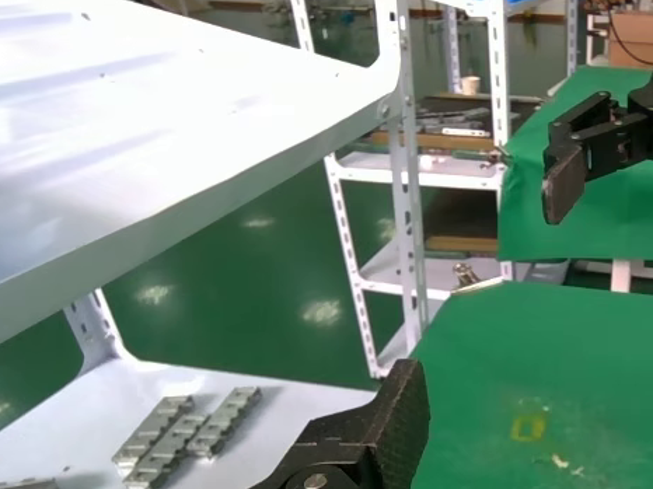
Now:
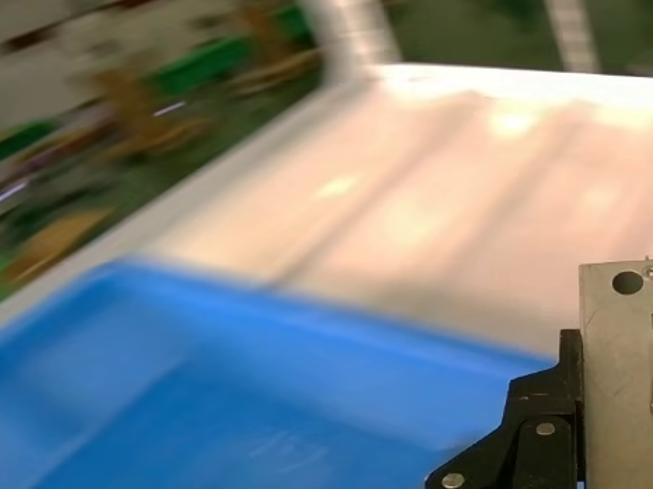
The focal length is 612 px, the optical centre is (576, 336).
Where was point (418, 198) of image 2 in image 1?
out of view
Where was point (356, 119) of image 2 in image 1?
out of view
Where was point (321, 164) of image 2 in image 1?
out of view
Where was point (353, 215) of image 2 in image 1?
out of view
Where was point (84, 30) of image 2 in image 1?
out of view
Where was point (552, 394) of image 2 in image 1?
on the gripper
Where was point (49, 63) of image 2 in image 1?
out of view
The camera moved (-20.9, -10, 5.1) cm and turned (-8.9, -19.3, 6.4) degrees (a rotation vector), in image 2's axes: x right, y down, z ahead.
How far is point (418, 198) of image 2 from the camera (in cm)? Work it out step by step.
In image 1: out of view, so can't triangulate
Depth: about 49.7 cm
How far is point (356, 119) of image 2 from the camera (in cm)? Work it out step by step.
In image 1: out of view, so can't triangulate
Depth: about 61.0 cm
